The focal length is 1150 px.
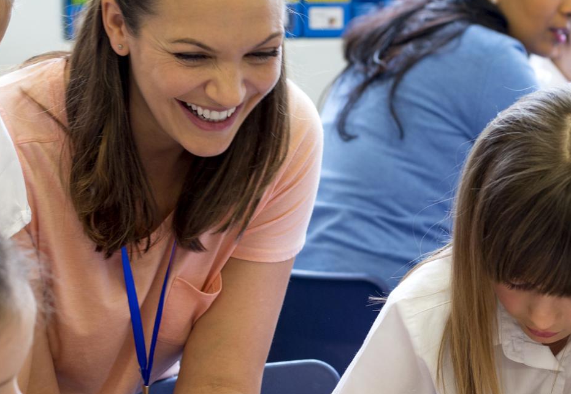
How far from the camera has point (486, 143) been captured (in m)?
1.15

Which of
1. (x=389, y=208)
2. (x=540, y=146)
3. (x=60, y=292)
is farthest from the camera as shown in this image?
(x=389, y=208)

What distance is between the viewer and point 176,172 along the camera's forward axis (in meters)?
1.37

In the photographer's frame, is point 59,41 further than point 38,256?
Yes

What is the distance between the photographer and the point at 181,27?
1.18 meters

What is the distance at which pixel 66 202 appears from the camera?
1.28m

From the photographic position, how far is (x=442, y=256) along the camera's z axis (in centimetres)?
123

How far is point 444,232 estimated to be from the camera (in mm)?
2073

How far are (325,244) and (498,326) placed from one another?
36.3 inches

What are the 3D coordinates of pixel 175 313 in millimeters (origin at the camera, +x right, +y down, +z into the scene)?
(-132, 139, 1373)

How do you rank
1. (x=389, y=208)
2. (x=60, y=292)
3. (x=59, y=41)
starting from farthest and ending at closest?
(x=59, y=41) → (x=389, y=208) → (x=60, y=292)

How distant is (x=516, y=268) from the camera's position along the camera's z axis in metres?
1.09

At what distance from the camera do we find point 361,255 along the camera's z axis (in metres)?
2.08

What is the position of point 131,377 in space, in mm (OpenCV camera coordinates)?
(-191, 223, 1413)

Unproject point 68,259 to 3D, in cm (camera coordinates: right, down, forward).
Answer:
(-25, 7, 130)

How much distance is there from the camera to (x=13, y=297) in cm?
81

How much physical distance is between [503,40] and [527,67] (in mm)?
80

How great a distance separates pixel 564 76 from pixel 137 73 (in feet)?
5.82

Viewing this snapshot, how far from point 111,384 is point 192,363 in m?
0.13

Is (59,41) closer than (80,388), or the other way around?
(80,388)

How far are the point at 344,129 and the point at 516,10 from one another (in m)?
0.52

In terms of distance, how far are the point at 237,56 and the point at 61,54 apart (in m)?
0.31

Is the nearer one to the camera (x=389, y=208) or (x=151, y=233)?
(x=151, y=233)
